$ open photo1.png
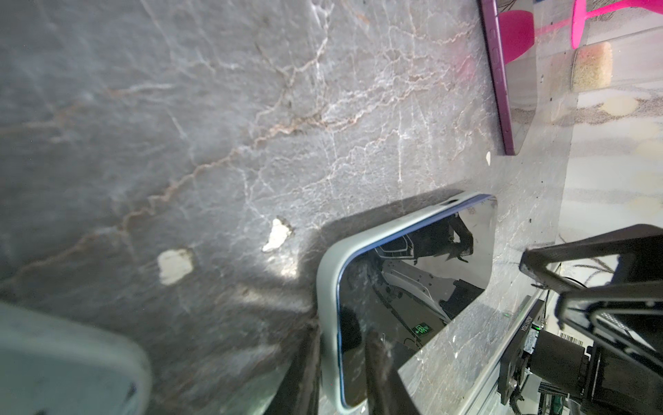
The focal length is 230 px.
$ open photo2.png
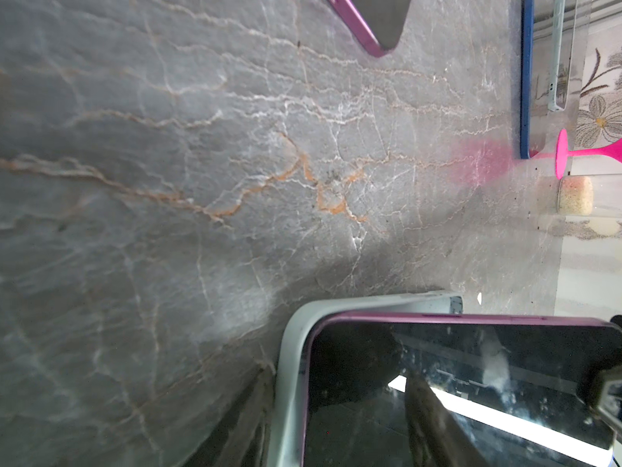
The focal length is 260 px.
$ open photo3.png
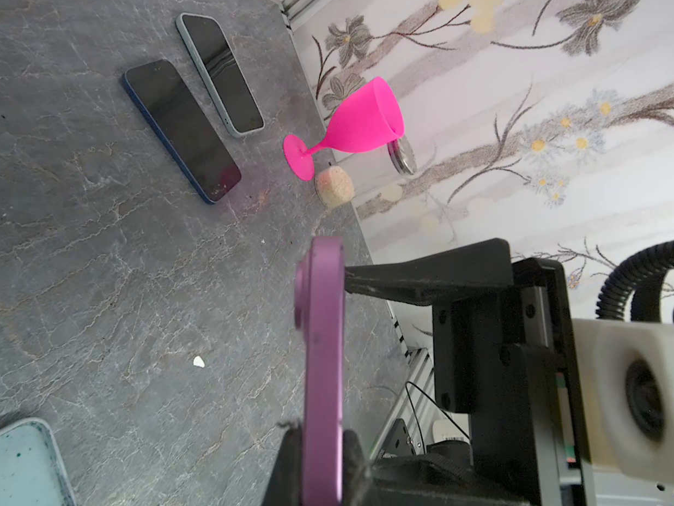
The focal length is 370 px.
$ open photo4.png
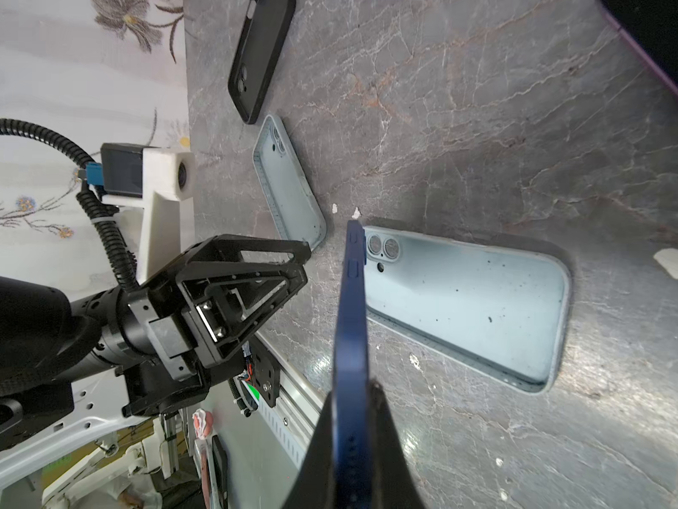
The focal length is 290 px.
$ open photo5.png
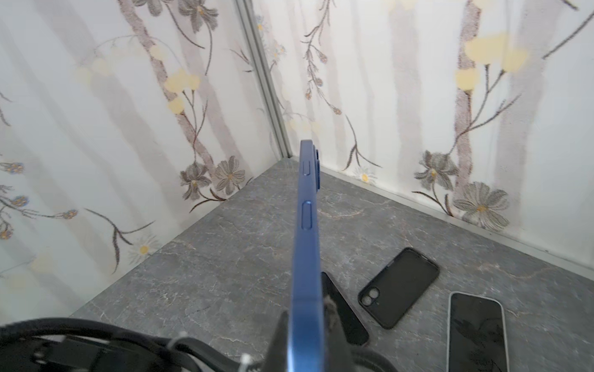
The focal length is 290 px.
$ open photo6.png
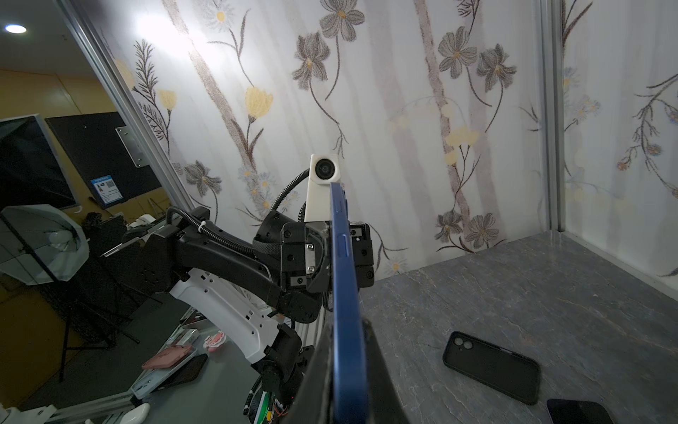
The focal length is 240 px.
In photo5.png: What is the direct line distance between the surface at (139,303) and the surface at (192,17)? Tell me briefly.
62.4 cm
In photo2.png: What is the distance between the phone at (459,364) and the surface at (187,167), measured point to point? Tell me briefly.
Around 12.5 cm.
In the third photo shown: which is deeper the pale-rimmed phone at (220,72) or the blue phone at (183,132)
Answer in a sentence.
The pale-rimmed phone is farther.
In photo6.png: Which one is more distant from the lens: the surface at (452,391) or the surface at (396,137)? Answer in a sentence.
The surface at (396,137) sits farther back.
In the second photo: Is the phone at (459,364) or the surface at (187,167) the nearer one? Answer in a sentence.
It's the surface at (187,167).
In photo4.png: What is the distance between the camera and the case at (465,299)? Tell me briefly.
Roughly 18.5 cm.
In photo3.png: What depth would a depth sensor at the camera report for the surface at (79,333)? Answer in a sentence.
That's 25.9 cm.
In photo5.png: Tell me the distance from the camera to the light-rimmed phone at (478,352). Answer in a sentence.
I'd say 40.5 cm.
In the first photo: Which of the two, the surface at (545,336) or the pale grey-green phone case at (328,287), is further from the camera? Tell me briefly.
the surface at (545,336)
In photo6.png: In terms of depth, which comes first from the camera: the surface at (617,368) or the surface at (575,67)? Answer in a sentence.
That's the surface at (617,368).
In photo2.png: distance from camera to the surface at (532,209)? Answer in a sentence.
It's 30.5 cm away.
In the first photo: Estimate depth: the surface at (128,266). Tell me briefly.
5.7 cm from the camera.
